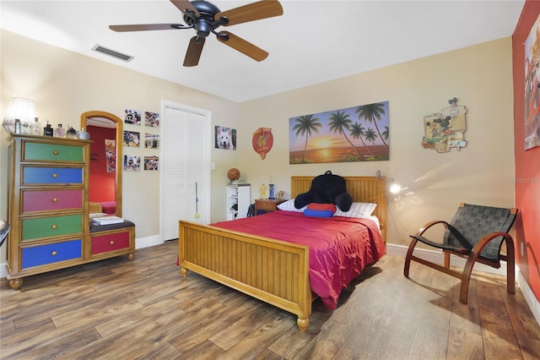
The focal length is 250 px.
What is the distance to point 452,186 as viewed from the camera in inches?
123

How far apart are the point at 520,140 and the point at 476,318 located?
1847 millimetres

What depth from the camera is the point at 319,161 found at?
4.21 metres

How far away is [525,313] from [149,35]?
175 inches

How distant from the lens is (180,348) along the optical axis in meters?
1.65

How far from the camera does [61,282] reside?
264 centimetres

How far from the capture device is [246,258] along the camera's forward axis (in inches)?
89.0

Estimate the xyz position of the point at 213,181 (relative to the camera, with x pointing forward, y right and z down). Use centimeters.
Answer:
(493, -110, 2)

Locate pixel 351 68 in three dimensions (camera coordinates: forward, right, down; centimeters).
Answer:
(369, 119, -163)

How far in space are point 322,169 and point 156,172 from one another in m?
2.72

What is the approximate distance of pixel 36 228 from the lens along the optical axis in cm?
261

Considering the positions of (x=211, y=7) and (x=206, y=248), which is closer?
(x=211, y=7)

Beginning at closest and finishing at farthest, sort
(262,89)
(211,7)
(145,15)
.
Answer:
(211,7)
(145,15)
(262,89)

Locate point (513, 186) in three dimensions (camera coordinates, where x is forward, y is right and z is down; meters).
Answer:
(2.78, 2.69, 0.07)

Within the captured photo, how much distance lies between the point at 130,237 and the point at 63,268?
735 mm

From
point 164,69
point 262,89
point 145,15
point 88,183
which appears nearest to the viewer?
point 145,15

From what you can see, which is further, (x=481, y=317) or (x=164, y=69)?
(x=164, y=69)

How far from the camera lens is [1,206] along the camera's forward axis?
2775mm

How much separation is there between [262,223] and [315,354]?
1577mm

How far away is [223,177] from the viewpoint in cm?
510

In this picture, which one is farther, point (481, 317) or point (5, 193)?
point (5, 193)

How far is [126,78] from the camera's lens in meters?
3.71

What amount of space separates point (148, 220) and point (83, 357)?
257cm
